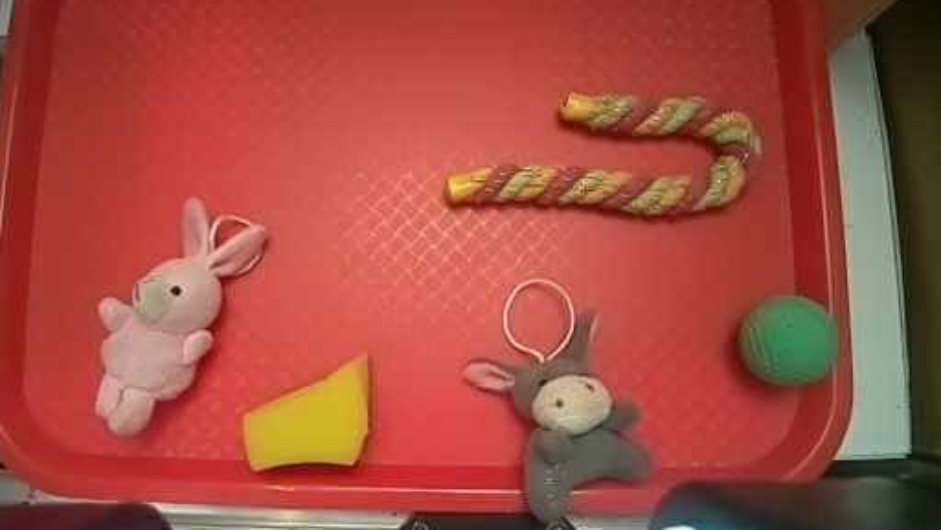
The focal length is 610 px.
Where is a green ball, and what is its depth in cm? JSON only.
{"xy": [789, 337], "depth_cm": 25.0}
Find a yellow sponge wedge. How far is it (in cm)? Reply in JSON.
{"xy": [313, 420], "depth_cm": 26.2}
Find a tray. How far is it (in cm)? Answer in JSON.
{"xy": [390, 76], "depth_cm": 29.4}
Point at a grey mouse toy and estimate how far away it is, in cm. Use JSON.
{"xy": [574, 416], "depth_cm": 24.3}
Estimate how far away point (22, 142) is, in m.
0.29
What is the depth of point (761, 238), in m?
0.29
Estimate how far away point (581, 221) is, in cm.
28.7
